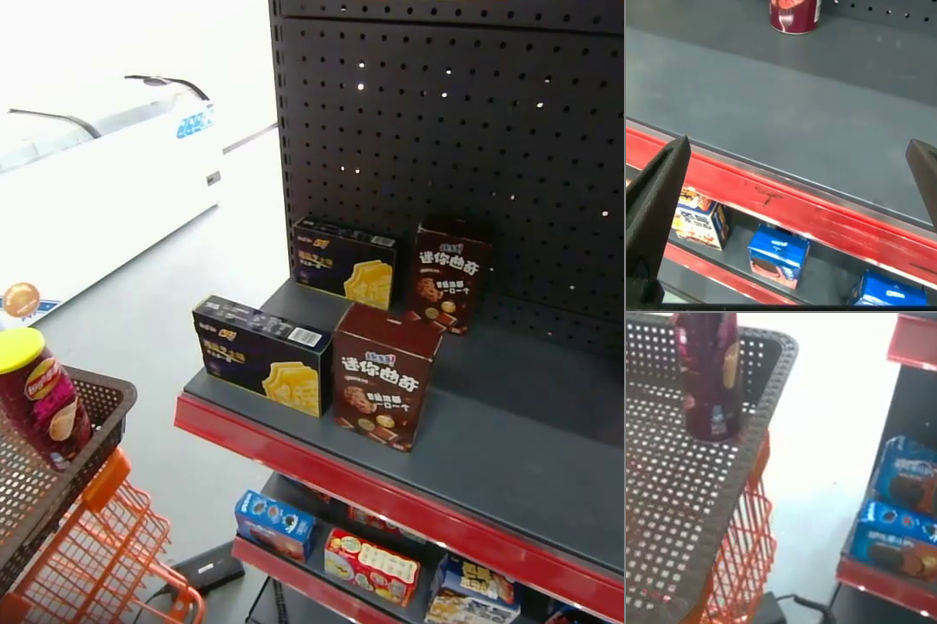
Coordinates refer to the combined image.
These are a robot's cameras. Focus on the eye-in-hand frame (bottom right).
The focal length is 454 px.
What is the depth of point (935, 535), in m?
0.620
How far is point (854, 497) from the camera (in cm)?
135.2
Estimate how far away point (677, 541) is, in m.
0.411
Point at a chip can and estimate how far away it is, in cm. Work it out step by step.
Pixel: (705, 344)
Opposite edges: (678, 352), (738, 349)
Apparent size = √((738 - 678)² + (352 - 349)²) = 60 px
True size ≈ 5.5 cm
Distance = focal length × true size / apparent size = 454 × 5.5 / 60 = 41.6 cm
